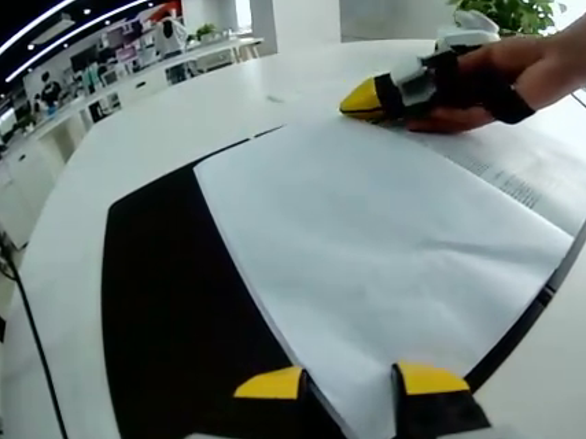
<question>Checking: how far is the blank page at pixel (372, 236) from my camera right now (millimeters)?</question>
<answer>176 mm</answer>
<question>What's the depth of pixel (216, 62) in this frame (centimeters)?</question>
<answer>363.7 cm</answer>
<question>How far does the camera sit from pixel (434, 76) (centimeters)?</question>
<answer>22.7 cm</answer>
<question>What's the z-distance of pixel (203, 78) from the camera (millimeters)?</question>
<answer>790 mm</answer>
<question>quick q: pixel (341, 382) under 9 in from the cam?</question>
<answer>yep</answer>
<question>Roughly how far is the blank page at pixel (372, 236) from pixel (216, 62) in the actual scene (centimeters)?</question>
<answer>430.9 cm</answer>
